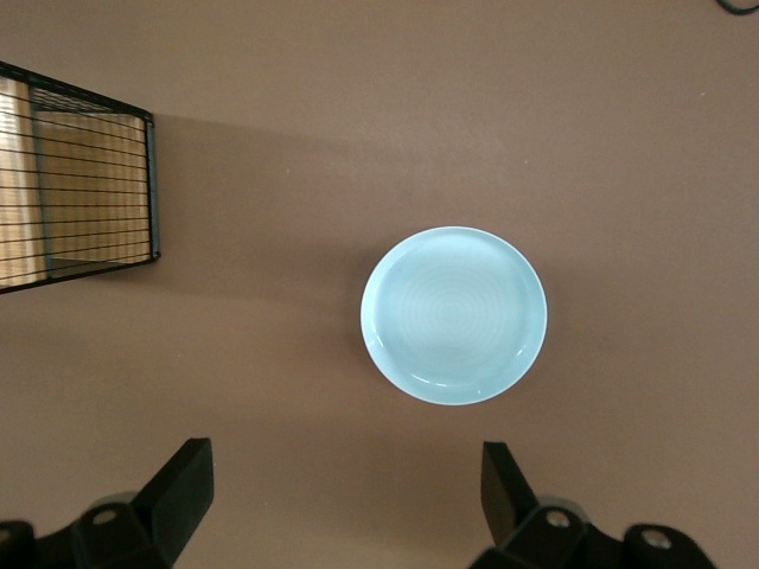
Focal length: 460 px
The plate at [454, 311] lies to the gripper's right.
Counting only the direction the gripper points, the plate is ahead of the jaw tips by 0.311 meters.
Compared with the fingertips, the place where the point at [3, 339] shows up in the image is higher.
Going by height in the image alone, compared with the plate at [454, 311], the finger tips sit lower.
